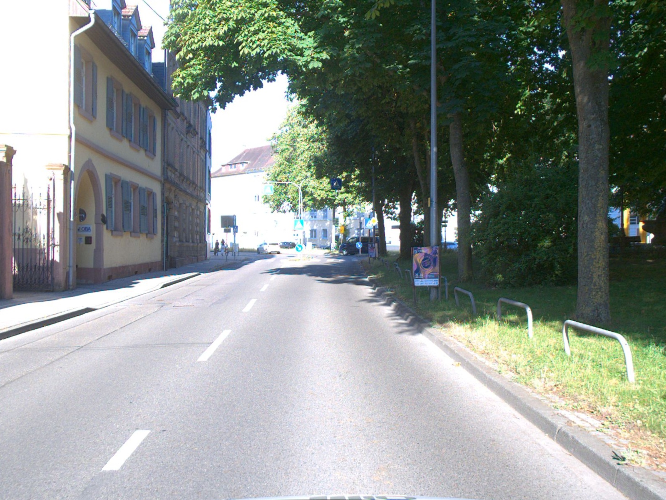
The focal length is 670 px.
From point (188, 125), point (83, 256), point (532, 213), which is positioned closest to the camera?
point (532, 213)

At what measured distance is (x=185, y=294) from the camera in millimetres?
19026

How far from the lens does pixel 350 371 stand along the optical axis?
25.8 ft

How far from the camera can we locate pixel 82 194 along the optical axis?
23316mm

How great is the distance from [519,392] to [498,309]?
6.41 meters

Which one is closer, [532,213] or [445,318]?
[445,318]

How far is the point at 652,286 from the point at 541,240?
3.13 meters

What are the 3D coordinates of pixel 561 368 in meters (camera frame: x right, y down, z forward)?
(2.39, 1.18, 7.03)

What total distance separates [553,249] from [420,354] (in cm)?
843

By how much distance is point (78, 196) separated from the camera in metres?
20.8

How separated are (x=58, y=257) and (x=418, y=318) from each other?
11.8 metres

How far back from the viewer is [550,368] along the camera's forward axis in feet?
23.4

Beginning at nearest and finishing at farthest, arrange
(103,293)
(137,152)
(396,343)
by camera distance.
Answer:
1. (396,343)
2. (103,293)
3. (137,152)

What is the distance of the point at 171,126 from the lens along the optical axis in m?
35.6

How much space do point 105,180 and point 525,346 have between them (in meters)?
19.0

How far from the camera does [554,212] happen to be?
16.3 meters

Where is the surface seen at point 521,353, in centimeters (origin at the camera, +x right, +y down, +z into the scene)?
(224, 117, 801)

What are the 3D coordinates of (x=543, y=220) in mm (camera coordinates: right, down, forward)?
(5210, -698, 16661)

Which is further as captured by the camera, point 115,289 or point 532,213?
point 115,289

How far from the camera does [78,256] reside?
23319mm

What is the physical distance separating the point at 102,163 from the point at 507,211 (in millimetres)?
14267

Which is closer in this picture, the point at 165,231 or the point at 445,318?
the point at 445,318

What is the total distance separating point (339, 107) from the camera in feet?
101
